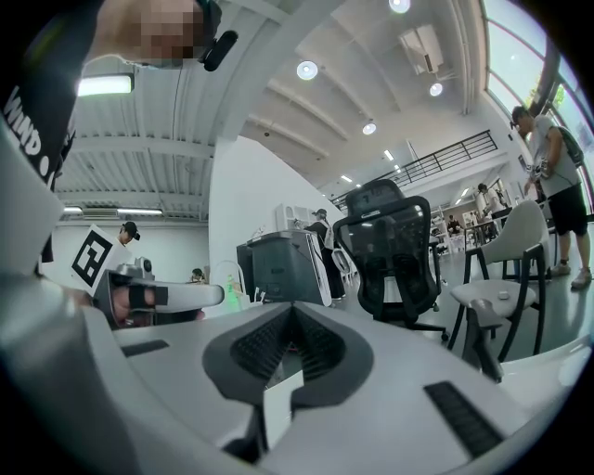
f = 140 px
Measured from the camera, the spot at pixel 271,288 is 3.8 ft away.
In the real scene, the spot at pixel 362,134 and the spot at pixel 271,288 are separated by 22.9 ft, point to point.
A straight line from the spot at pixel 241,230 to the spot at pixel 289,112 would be 16.0 ft long.
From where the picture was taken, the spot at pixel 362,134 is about 16.6 ft away.
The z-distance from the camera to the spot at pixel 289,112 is 13.6 ft.
